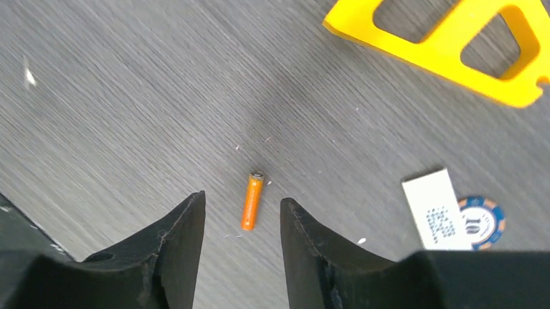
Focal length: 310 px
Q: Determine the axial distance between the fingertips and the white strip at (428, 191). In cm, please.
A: 3.8
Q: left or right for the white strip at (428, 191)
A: right
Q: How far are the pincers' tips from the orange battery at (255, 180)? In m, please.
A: 0.068
